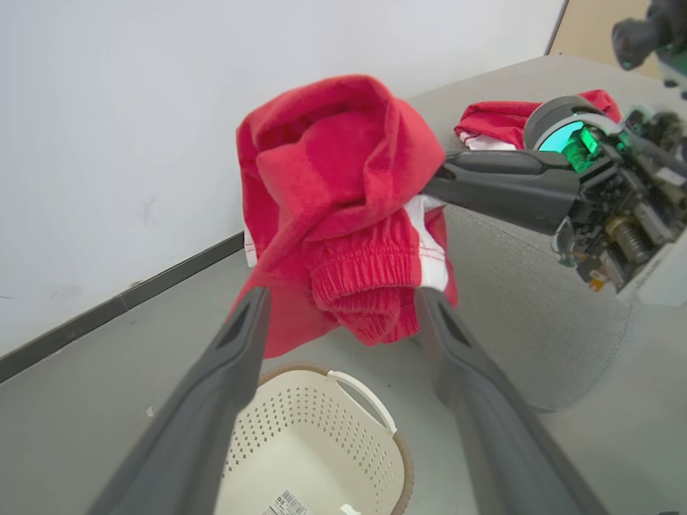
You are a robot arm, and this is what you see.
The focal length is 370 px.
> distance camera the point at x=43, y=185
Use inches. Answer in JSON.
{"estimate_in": 21}
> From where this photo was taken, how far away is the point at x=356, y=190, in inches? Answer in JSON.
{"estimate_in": 5}
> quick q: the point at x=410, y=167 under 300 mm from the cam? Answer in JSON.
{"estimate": true}
